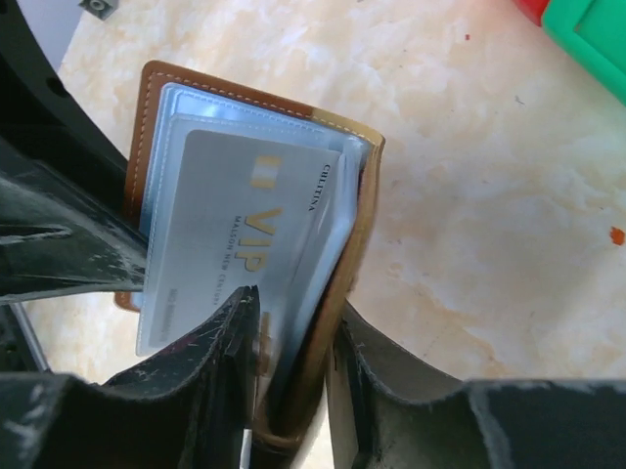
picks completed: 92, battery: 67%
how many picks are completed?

92 picks

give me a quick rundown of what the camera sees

Black gripper fingers are around a brown-edged card holder with a grey VIP card in a clear sleeve. It's above a pale, speckled stone-look surface. Parts of a green object and a red object show in the top right corner.

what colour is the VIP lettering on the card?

The VIP lettering is gold.

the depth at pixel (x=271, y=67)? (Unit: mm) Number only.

305

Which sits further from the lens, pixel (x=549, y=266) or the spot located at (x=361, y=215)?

pixel (x=549, y=266)

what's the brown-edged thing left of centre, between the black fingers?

It's a card holder with stitched brown edging and a card in a clear sleeve.

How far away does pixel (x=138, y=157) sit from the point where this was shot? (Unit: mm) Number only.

134

